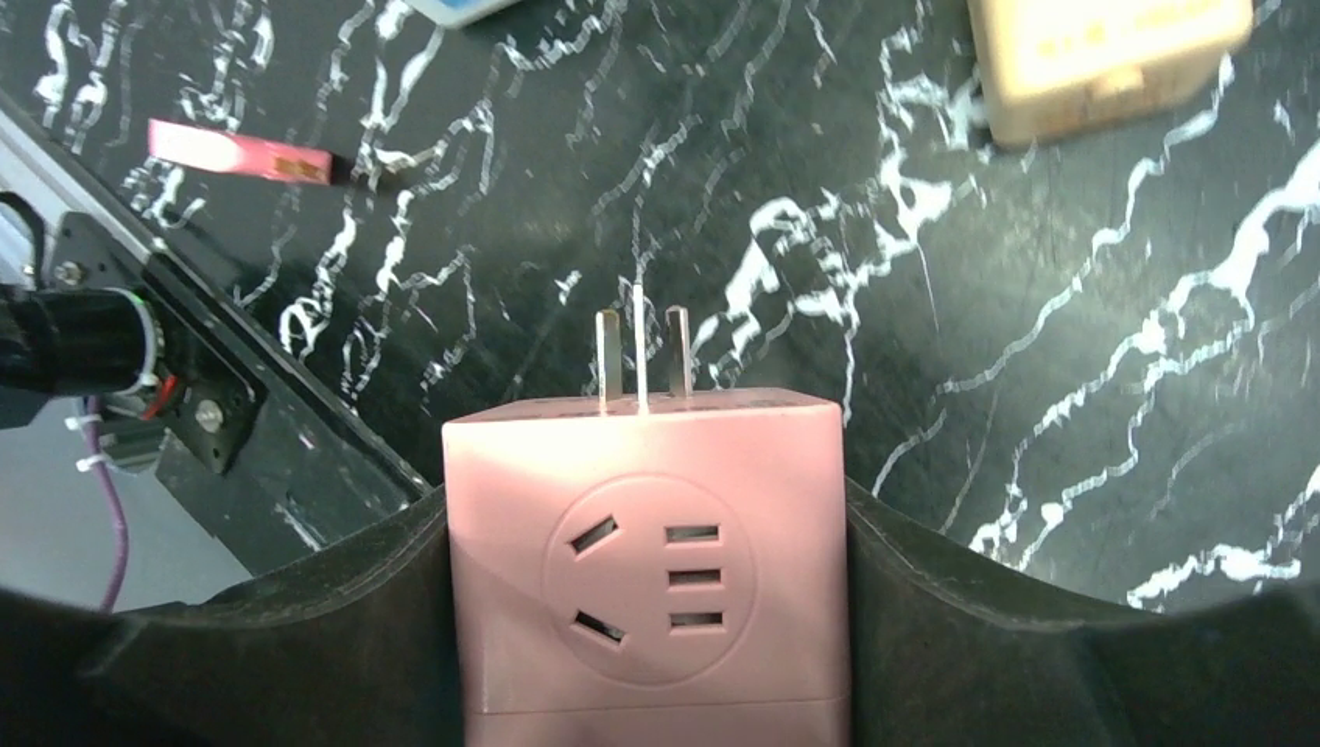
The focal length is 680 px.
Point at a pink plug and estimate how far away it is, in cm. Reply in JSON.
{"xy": [648, 506], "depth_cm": 9.6}
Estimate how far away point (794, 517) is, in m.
0.098
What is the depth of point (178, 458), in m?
0.428
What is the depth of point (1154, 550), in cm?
23.1
